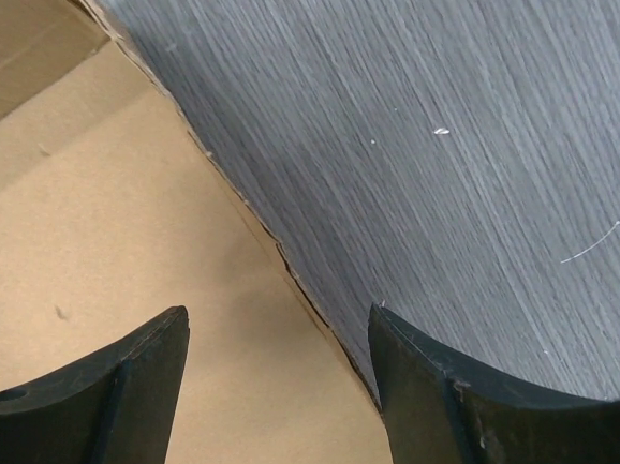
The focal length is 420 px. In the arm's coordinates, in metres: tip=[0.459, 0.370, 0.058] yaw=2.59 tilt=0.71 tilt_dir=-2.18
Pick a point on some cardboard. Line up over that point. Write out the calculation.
Cardboard: at (91, 220)
Going straight down, the gripper lands at: (271, 290)
Error right in the image ≈ -0.075 m
Error up in the image ≈ 0.031 m
Image right, in the arm's axes = (cos(yaw), sin(yaw)) = (cos(2.59), sin(2.59)) = (-0.852, 0.524)
Image up, in the arm's axes = (-sin(yaw), cos(yaw)) = (-0.524, -0.852)
Move = error right × image right + error up × image up = -0.075 × (-0.852, 0.524) + 0.031 × (-0.524, -0.852) = (0.048, -0.066) m
New position = tip + move = (0.459, 0.370) + (0.048, -0.066) = (0.507, 0.304) m
Distance to move = √(0.048² + (-0.066)²) = 0.082 m
Lined up to begin with (within 0.02 m)? 0.082 ≥ 0.02, so no
